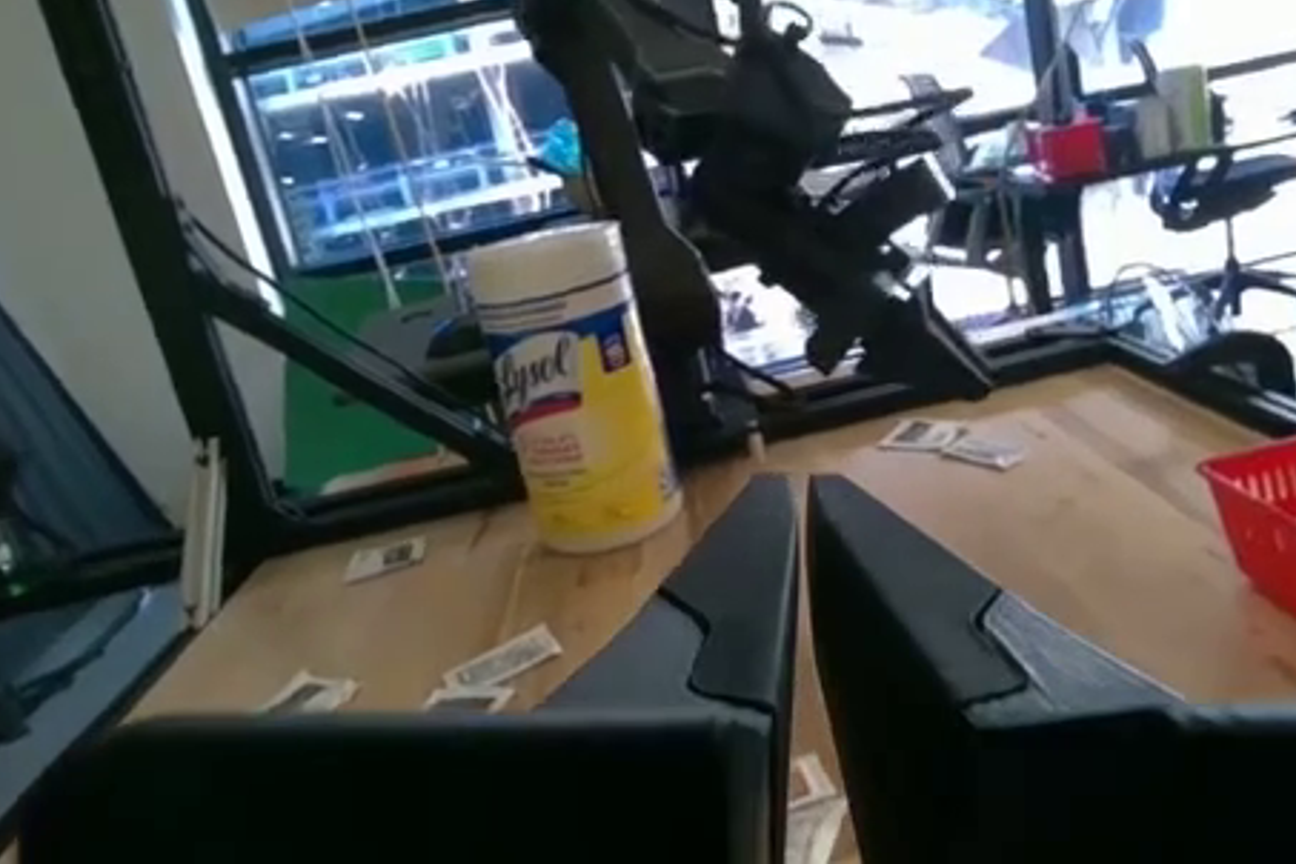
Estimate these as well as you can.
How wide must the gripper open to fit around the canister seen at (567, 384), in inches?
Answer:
Approx. 4.0 in
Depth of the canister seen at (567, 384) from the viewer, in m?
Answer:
Approx. 0.591 m
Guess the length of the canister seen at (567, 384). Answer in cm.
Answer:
Approx. 21.3 cm
